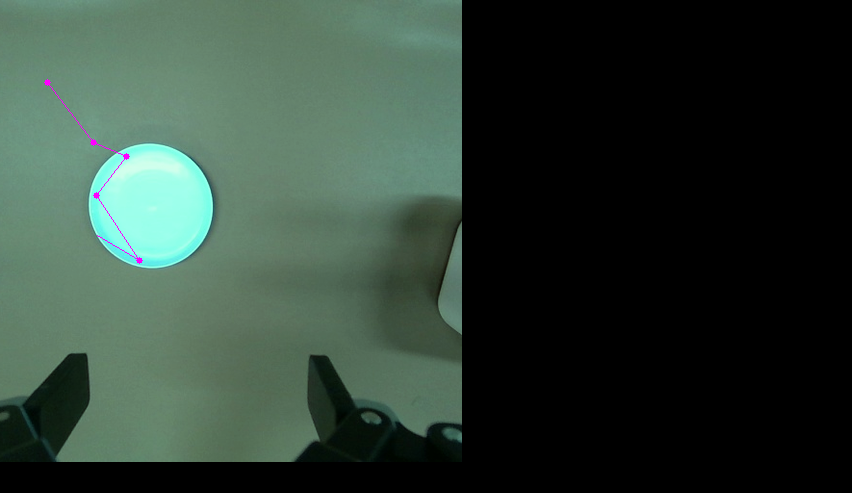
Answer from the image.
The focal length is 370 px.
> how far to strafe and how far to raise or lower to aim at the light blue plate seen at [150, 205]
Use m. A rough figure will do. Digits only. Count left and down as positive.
[0.10, -0.07]
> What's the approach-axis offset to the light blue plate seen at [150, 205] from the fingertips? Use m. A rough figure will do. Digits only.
0.41
